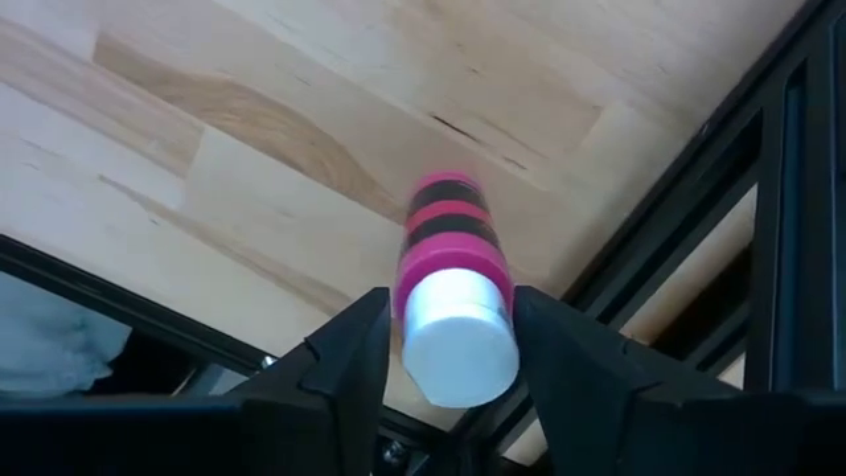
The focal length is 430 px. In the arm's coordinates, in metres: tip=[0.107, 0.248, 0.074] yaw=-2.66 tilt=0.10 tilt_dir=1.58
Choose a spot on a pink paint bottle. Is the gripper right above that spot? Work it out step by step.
Pink paint bottle: at (450, 238)
Going straight down, the gripper lands at: (461, 308)
Offset right in the image ≈ -0.004 m
Offset up in the image ≈ 0.014 m
Image right, in the arm's axes = (cos(yaw), sin(yaw)) = (cos(-2.66), sin(-2.66)) = (-0.886, -0.463)
Image up, in the arm's axes = (-sin(yaw), cos(yaw)) = (0.463, -0.886)
Move = offset right × image right + offset up × image up = -0.004 × (-0.886, -0.463) + 0.014 × (0.463, -0.886) = (0.010, -0.011) m
New position = tip + move = (0.107, 0.248) + (0.010, -0.011) = (0.117, 0.237) m
Length of the move = √(0.010² + (-0.011)²) = 0.015 m
Lined up (within 0.02 m)? 0.015 < 0.02, so yes
